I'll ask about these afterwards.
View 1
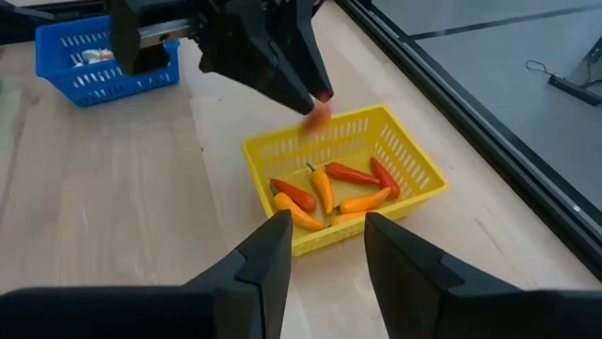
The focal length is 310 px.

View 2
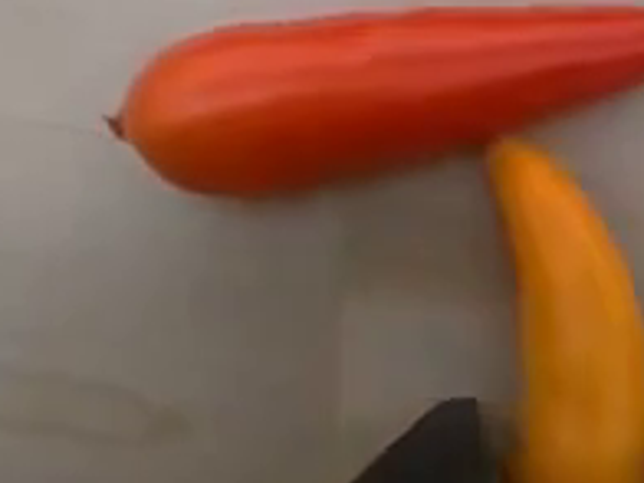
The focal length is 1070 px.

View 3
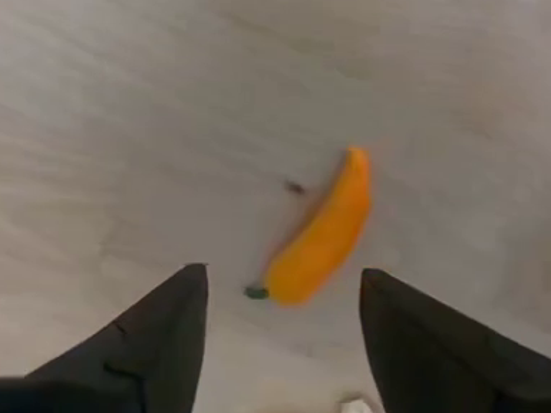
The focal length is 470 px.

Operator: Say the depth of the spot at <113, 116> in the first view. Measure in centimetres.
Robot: 36.8
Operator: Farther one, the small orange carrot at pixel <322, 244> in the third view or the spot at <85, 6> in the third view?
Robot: small orange carrot at pixel <322, 244> in the third view
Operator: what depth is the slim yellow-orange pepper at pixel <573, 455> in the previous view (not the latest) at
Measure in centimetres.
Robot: 9.4
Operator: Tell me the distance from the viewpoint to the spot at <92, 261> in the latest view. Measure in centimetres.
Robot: 15.1
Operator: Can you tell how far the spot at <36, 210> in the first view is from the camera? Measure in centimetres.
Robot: 28.7
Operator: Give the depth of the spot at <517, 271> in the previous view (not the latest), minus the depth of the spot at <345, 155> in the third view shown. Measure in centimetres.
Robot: -2.6
